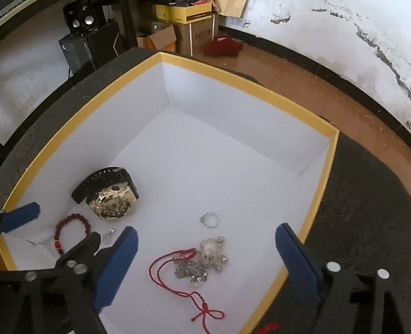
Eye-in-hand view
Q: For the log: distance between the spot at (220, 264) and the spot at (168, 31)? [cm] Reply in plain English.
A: Just about 114.9 cm.
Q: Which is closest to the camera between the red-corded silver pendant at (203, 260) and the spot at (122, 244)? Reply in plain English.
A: The spot at (122, 244) is closer.
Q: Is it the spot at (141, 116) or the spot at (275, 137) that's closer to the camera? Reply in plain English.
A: Should be the spot at (275, 137).
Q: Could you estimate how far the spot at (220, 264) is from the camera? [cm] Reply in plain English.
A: Looks like 19.9 cm.
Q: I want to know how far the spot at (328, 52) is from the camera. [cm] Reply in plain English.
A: Depth: 97.5 cm.
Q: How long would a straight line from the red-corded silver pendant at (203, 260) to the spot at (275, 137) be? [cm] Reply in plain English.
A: Around 16.7 cm, point to point.
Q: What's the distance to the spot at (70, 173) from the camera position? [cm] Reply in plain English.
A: The spot at (70, 173) sits about 19.9 cm away.
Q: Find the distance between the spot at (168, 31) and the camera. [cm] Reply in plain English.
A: I'd estimate 89.9 cm.
